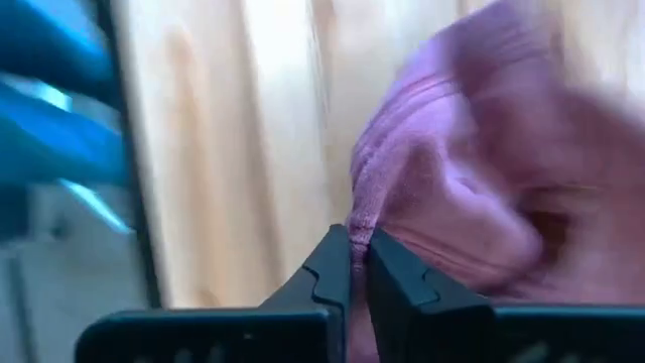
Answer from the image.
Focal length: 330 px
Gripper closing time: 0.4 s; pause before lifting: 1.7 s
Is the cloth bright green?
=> No, it's pinkish-purple.
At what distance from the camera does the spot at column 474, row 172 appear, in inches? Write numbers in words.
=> Five inches
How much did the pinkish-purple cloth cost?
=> Can't tell from the photo.
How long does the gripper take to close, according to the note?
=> The gripper takes 0.4 s to close.
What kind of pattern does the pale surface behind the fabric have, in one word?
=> Woodgrain
